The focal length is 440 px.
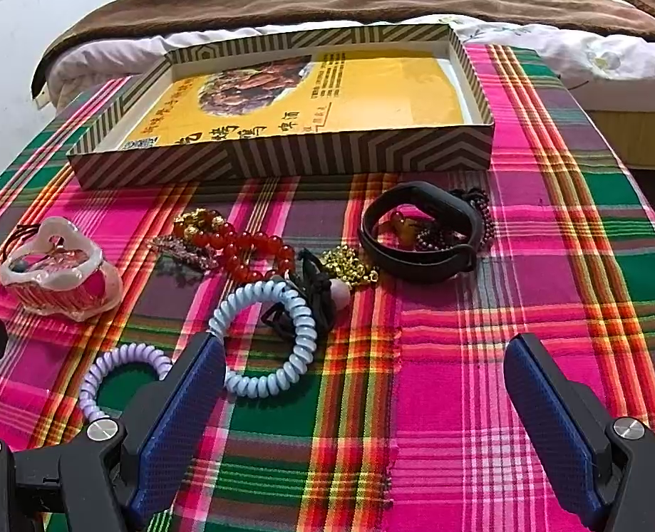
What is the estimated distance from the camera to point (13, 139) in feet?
4.096

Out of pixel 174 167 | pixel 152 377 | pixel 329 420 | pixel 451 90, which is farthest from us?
pixel 451 90

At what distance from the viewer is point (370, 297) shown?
8.58 inches

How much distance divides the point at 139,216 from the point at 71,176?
0.411ft

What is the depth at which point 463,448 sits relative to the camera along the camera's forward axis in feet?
0.521

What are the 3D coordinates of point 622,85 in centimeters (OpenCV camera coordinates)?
(49.4, -29.6, 56.8)

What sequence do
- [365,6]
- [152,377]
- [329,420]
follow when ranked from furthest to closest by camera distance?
[365,6], [152,377], [329,420]

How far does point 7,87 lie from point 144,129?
1348 mm

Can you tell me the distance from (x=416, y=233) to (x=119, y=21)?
907 mm

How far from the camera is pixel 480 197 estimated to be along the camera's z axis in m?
0.240

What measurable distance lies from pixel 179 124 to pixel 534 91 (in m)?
0.331

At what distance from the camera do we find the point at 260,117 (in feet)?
1.166

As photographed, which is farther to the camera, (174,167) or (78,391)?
(174,167)

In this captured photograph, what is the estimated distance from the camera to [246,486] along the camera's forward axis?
160 millimetres

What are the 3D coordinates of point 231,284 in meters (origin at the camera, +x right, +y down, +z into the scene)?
(-0.052, 0.011, 0.236)

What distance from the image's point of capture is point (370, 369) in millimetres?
190

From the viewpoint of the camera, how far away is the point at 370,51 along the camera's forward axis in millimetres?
431

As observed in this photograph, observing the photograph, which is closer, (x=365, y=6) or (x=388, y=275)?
(x=388, y=275)

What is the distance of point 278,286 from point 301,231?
2.67 inches

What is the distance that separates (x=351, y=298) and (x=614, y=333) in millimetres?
134

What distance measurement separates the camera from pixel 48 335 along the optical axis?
223 mm

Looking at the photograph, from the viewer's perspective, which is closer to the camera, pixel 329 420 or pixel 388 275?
pixel 329 420

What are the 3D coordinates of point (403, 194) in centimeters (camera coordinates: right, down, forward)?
(4.3, -4.0, 24.2)
